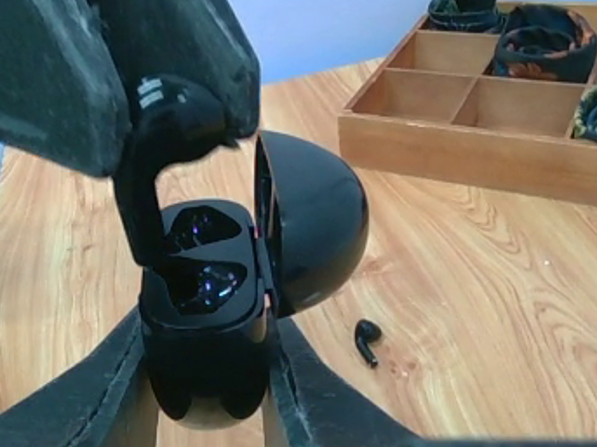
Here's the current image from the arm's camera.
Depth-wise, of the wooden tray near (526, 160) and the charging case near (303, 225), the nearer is the charging case.
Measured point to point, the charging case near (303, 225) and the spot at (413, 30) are 61 cm apart.
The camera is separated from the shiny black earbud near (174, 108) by 9 cm.
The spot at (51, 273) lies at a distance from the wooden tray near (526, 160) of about 36 cm.
